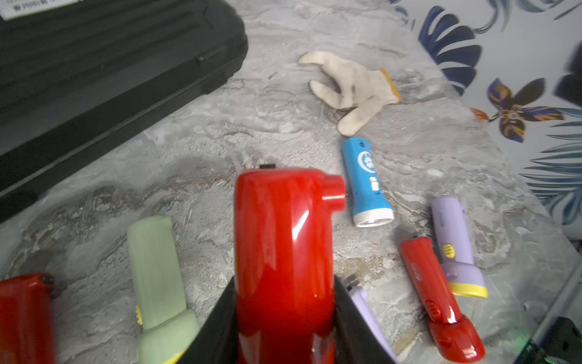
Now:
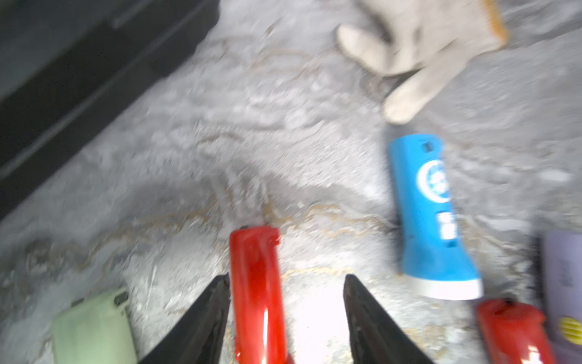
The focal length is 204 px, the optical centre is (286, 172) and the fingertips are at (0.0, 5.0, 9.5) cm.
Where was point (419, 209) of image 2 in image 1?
[360, 176]
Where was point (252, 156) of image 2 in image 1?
[259, 146]
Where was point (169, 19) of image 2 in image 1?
[223, 62]
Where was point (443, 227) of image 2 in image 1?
[373, 183]
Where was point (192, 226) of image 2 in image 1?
[218, 185]
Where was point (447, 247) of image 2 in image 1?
[375, 194]
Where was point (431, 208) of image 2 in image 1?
[366, 175]
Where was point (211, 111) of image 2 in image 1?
[233, 117]
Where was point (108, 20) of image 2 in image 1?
[197, 57]
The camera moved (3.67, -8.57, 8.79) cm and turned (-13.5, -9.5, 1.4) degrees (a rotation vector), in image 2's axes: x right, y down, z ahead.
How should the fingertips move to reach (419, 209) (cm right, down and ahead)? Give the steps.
Match in image 1: (360, 176)
Lens distortion: small
Without the rotation = (360, 176) rotated by (13.5, 9.5, -1.4) degrees = (403, 123)
Disparity in y = 123 - 209 = -86 px
Pixels from centre = 123 - 172 = -49 px
Depth = (focal length · move down - pixels from centre · move ahead) / disparity = (204 · (-8.57) - (-49) · 8.79) / (-86) = (-1748.28 - (-430.71)) / (-86) = -1317.57 / (-86) = 15.3 cm
Right of the camera ≈ 10.0 cm
Down from the camera ≈ 2.6 cm
From the fingertips = (right, down, depth) - fingertips = (10.0, 2.6, 15.3) - (0.0, 5.0, 9.5) = (10.0, -2.4, 5.8) cm
Is that point where the fingertips would close? no
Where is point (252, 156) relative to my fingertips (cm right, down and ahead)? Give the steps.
Match in image 1: (259, 146)
Lens distortion: small
Without the rotation = (259, 146) rotated by (13.5, 9.5, -1.4) degrees = (291, 95)
Disparity in y = 95 - 156 = -61 px
Pixels from centre = 95 - 172 = -77 px
Depth = (focal length · move down - pixels from centre · move ahead) / disparity = (204 · (-8.57) - (-77) · 8.79) / (-61) = (-1748.28 - (-676.83)) / (-61) = -1071.45 / (-61) = 17.6 cm
Right of the camera = (x - centre x) · depth / focal length = (252 - 286) · 17.6 / 204 = -2.9 cm
Down from the camera = (y - centre y) · depth / focal length = (156 - 172) · 17.6 / 204 = -1.4 cm
From the fingertips = (right, down, depth) - fingertips = (-2.9, -1.4, 17.6) - (0.0, 5.0, 9.5) = (-2.9, -6.4, 8.1) cm
Is that point where the fingertips would close? no
